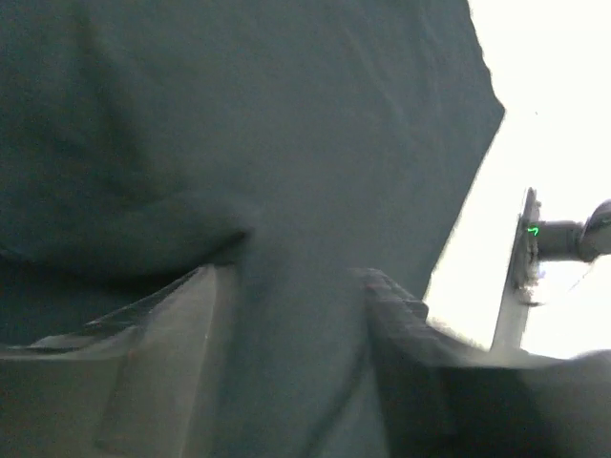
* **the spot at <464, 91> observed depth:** 449 mm
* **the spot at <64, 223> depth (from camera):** 146 mm
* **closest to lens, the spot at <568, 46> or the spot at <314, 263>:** the spot at <314, 263>
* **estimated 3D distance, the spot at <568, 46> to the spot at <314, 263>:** 646 mm
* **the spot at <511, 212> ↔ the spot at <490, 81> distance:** 190 mm
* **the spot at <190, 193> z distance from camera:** 188 mm
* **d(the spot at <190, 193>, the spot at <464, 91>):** 392 mm
